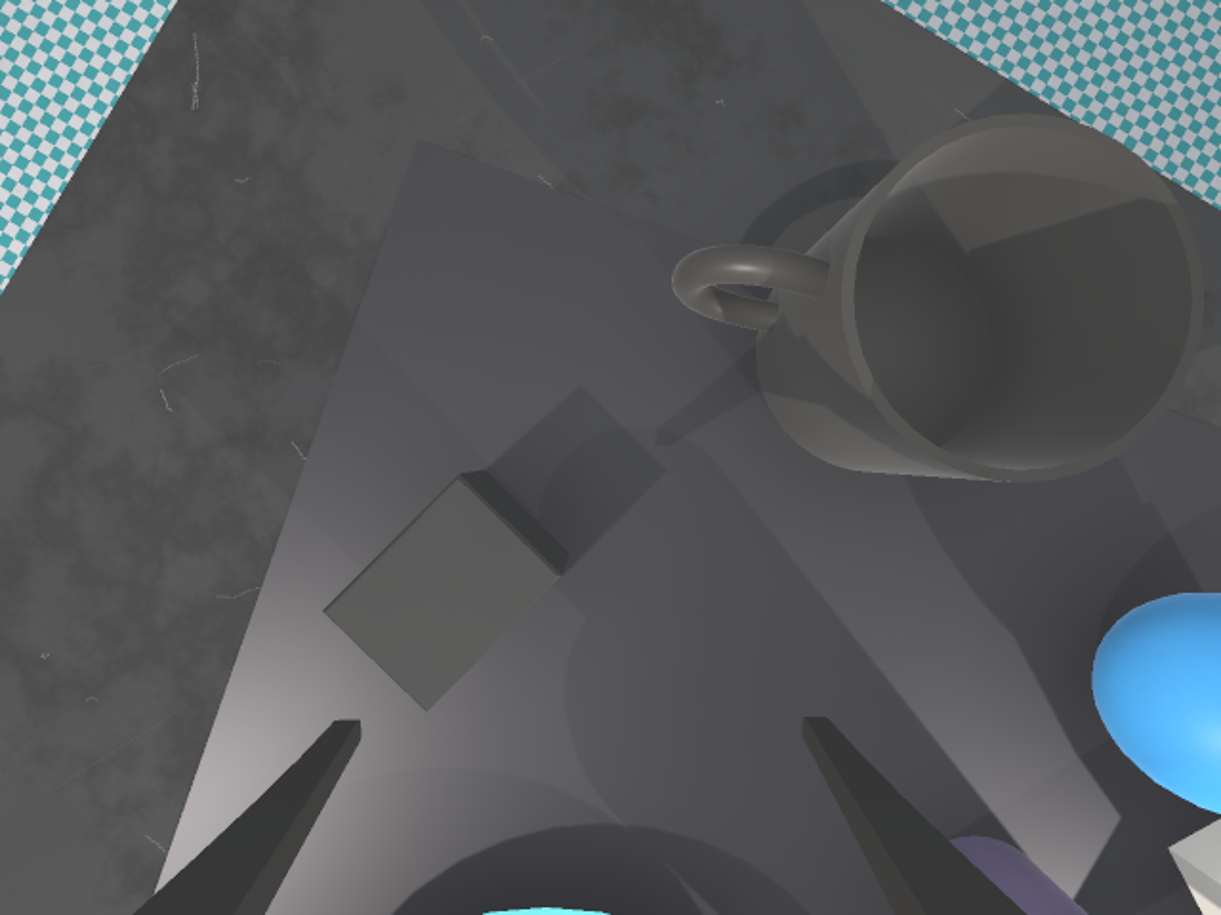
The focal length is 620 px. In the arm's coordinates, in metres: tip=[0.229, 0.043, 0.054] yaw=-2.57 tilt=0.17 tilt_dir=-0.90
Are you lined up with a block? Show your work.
Block: pixel (449, 586)
Where the gripper would land: (589, 616)
Offset right in the image ≈ -0.041 m
Offset up in the image ≈ 0.020 m
Image right, in the arm's axes = (cos(yaw), sin(yaw)) = (cos(-2.57), sin(-2.57)) = (-0.841, -0.541)
Image up, in the arm's axes = (-sin(yaw), cos(yaw)) = (0.541, -0.841)
Move = offset right × image right + offset up × image up = -0.041 × (-0.841, -0.541) + 0.020 × (0.541, -0.841) = (0.045, 0.005) m
Goal = tip + move = (0.229, 0.043) + (0.045, 0.005) = (0.274, 0.048) m
Length of the move = √(0.045² + 0.005²) = 0.045 m
Lined up (within 0.02 m)? 0.045 ≥ 0.02, so no
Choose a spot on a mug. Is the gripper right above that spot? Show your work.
Mug: pixel (975, 307)
Where the gripper would land: (589, 616)
Offset right in the image ≈ 0.135 m
Offset up in the image ≈ 0.113 m
Image right, in the arm's axes = (cos(yaw), sin(yaw)) = (cos(-2.57), sin(-2.57)) = (-0.841, -0.541)
Image up, in the arm's axes = (-sin(yaw), cos(yaw)) = (0.541, -0.841)
Move = offset right × image right + offset up × image up = 0.135 × (-0.841, -0.541) + 0.113 × (0.541, -0.841) = (-0.052, -0.168) m
Goal = tip + move = (0.229, 0.043) + (-0.052, -0.168) = (0.177, -0.125) m
Length of the move = √((-0.052)² + (-0.168)²) = 0.176 m
Lined up (within 0.02 m)? 0.176 ≥ 0.02, so no
